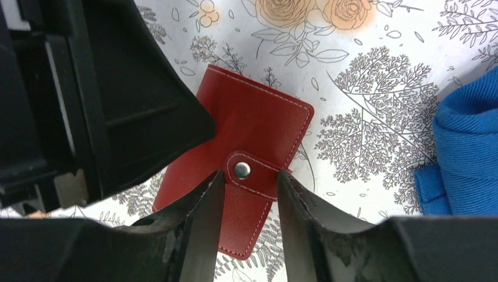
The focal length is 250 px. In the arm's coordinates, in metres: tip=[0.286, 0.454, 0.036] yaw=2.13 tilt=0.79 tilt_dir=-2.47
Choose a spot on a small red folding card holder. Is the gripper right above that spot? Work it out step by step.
Small red folding card holder: pixel (262, 117)
Going straight down, the gripper lands at: (250, 175)
Gap right in the picture ≈ 0.007 m
Gap up in the picture ≈ 0.033 m
Picture right, in the arm's axes = (cos(yaw), sin(yaw)) = (cos(2.13), sin(2.13)) = (-0.531, 0.848)
Picture up, in the arm's axes = (-sin(yaw), cos(yaw)) = (-0.848, -0.531)
Move = gap right × picture right + gap up × picture up = 0.007 × (-0.531, 0.848) + 0.033 × (-0.848, -0.531) = (-0.032, -0.012) m
Target = tip + move = (0.286, 0.454) + (-0.032, -0.012) = (0.254, 0.442) m
Length of the move = √((-0.032)² + (-0.012)²) = 0.034 m
Lined up (within 0.02 m)? 0.034 ≥ 0.02, so no
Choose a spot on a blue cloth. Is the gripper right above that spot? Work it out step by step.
Blue cloth: pixel (457, 182)
Going straight down, the gripper lands at: (250, 175)
Gap right in the picture ≈ 0.116 m
Gap up in the picture ≈ -0.004 m
Picture right, in the arm's axes = (cos(yaw), sin(yaw)) = (cos(2.13), sin(2.13)) = (-0.531, 0.848)
Picture up, in the arm's axes = (-sin(yaw), cos(yaw)) = (-0.848, -0.531)
Move = gap right × picture right + gap up × picture up = 0.116 × (-0.531, 0.848) + (-0.004) × (-0.848, -0.531) = (-0.058, 0.100) m
Target = tip + move = (0.286, 0.454) + (-0.058, 0.100) = (0.228, 0.554) m
Length of the move = √((-0.058)² + 0.100²) = 0.116 m
Lined up (within 0.02 m)? 0.116 ≥ 0.02, so no
